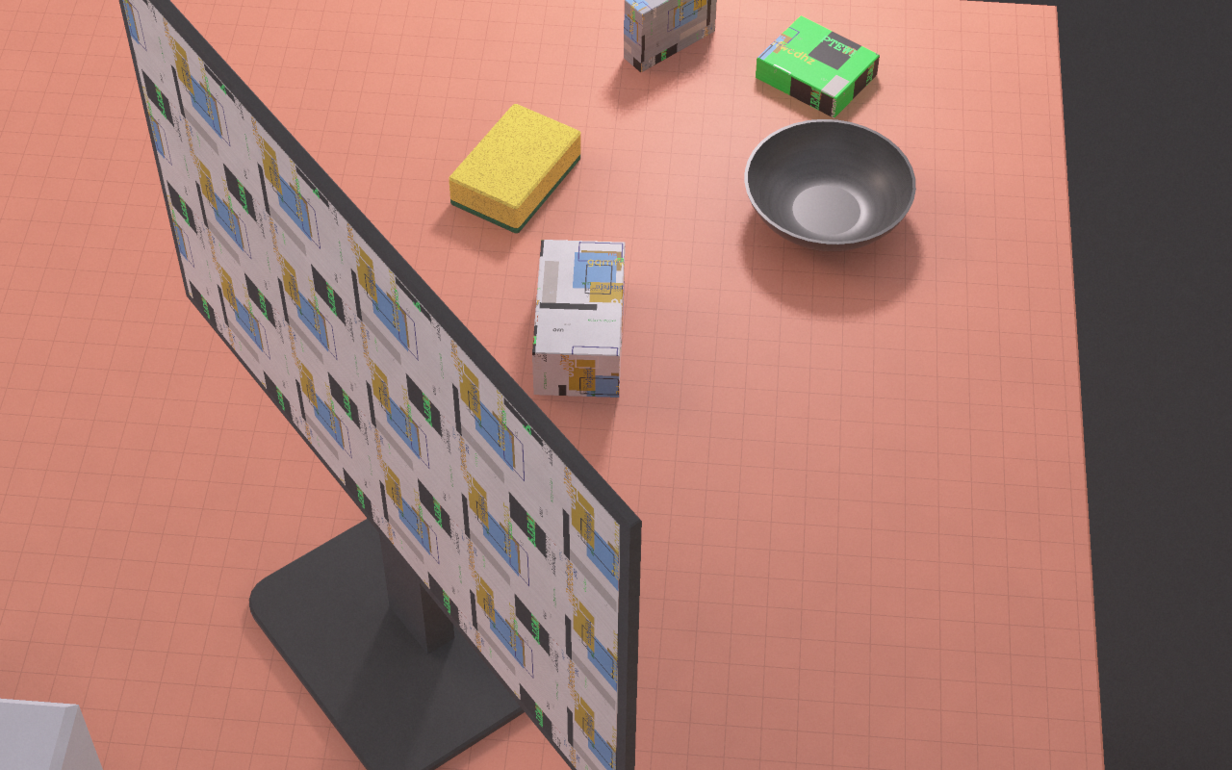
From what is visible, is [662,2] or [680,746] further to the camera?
[662,2]

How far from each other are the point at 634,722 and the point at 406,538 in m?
0.28

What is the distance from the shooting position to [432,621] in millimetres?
1662

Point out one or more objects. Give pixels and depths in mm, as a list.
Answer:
- box [817, 66]: 2074 mm

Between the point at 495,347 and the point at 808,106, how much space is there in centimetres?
41.5

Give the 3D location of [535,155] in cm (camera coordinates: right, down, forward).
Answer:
(-7.3, -20.9, 198.9)

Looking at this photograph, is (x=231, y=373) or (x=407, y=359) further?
(x=231, y=373)

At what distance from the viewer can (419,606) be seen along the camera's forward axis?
1645 mm

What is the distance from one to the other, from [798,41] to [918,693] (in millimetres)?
704

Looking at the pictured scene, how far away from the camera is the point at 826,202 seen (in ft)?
6.55

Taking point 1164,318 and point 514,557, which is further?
point 1164,318

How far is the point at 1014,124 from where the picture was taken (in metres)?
2.07

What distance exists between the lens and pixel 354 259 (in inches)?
52.68

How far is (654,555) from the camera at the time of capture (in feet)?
5.78

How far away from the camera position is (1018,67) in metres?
2.12

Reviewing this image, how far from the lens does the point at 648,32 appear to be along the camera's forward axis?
207.1cm

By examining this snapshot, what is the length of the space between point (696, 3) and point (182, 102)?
28.88 inches

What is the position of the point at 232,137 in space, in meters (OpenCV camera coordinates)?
(-0.251, -0.162, 1.427)
